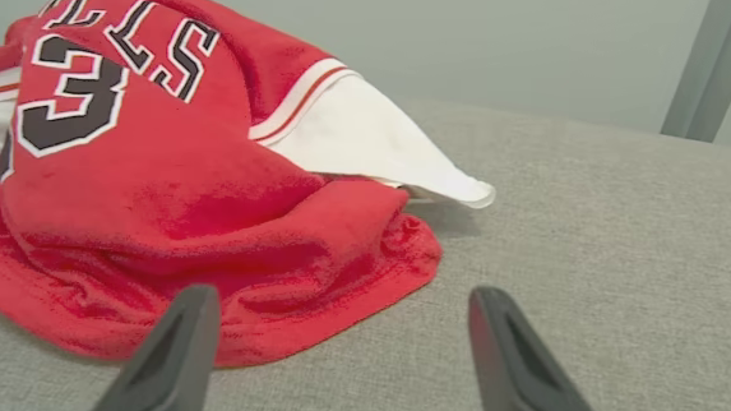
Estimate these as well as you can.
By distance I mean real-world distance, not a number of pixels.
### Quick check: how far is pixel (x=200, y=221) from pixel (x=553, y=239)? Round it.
I get 0.18 metres.

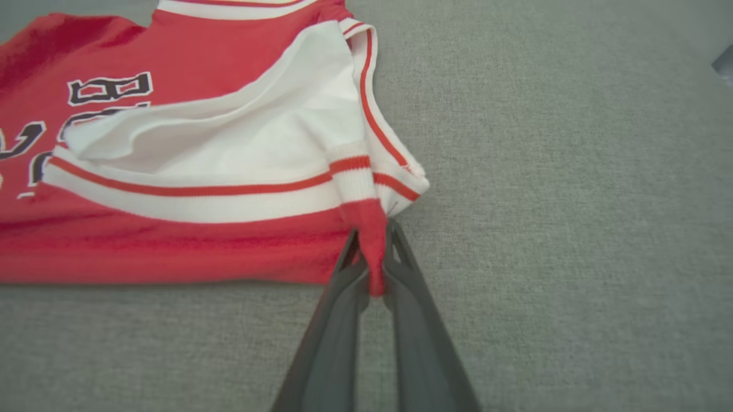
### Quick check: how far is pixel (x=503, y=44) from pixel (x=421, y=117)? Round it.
I get 0.10 metres.

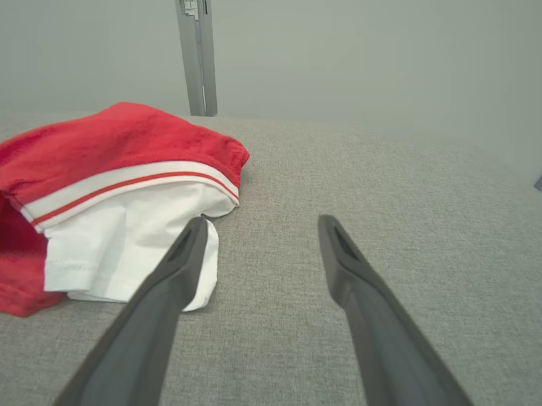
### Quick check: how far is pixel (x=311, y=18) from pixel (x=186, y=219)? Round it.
I get 0.59 metres.

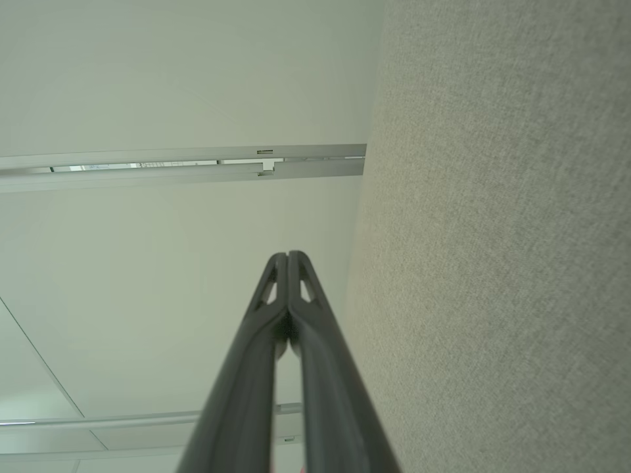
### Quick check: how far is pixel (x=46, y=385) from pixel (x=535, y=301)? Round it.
I get 1.34 metres.

